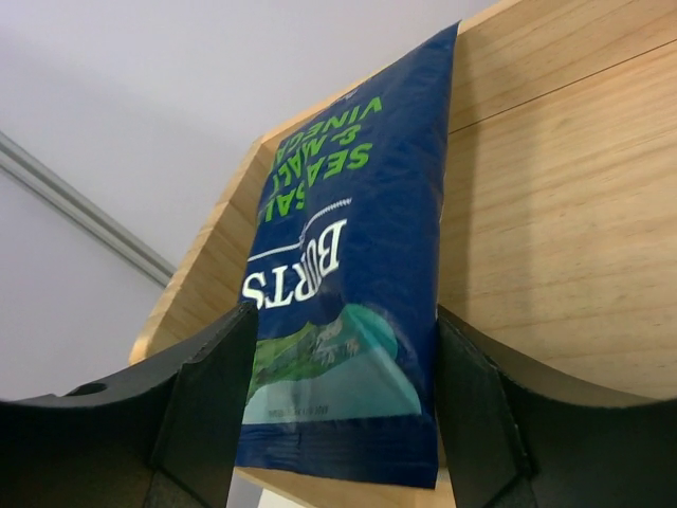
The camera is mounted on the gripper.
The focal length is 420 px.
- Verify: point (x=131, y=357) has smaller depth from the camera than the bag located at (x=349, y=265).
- No.
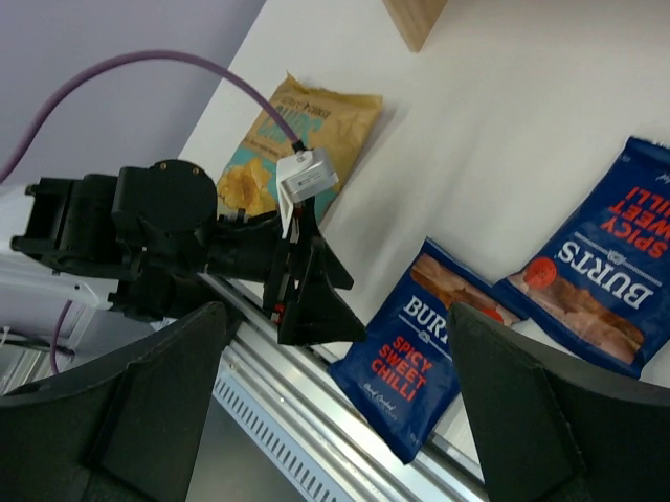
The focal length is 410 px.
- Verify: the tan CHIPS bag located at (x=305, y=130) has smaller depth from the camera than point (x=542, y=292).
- No.
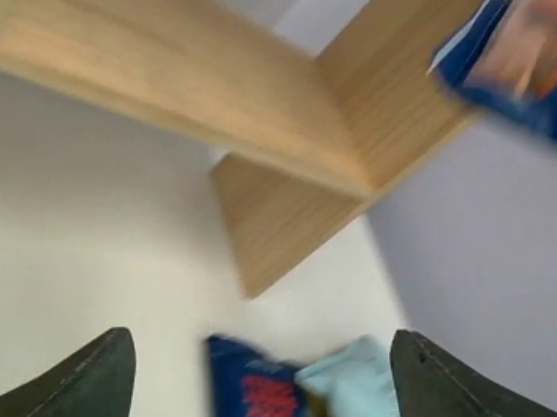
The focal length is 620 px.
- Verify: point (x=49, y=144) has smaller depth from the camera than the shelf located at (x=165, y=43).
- No.
